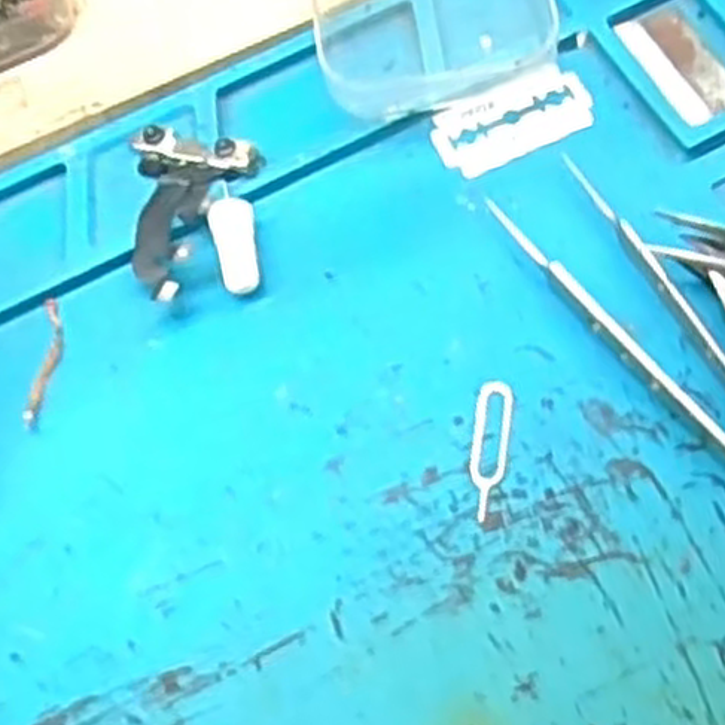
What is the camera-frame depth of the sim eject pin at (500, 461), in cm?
25.0
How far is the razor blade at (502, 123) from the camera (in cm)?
29.0
